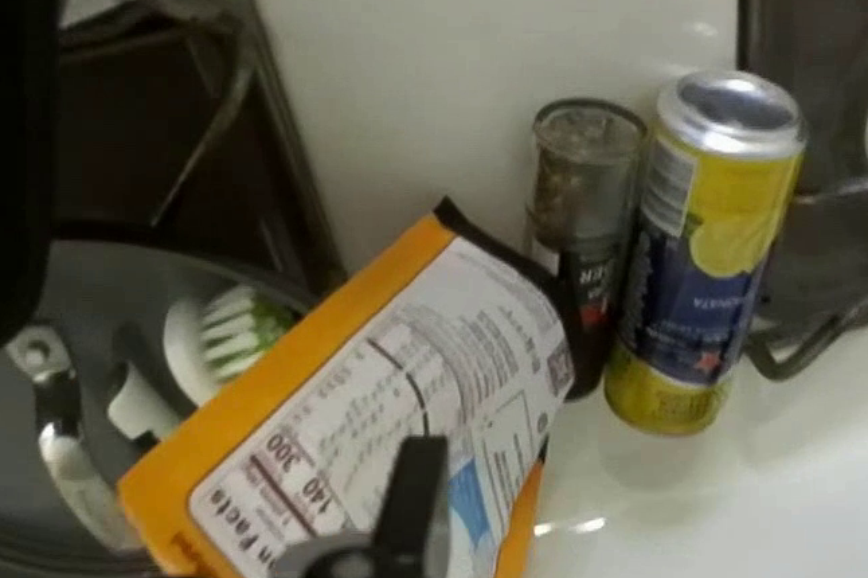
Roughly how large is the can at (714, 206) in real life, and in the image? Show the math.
Physical span ≈ 15.3 cm
Edges: (672, 433), (740, 73)
Span in pixels = √((740 - 672)² + (433 - 73)²) = 366 px
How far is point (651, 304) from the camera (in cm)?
39.4
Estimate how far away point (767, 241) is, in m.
0.374
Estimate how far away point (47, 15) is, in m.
0.168
